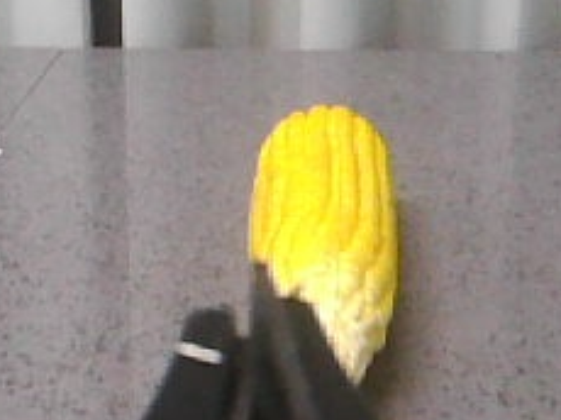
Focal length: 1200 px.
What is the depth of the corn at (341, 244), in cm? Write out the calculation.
Actual size ≈ 4.7 cm
Edges: (250, 244), (398, 244)
Size in the image = 398 - 250 = 148 px
Distance from the camera = focal length * actual size / size in the image = 1200 * 4.7 / 148 = 38.1 cm
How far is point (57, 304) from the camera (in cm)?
41.1
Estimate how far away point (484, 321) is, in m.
0.40
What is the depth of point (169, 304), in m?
0.41
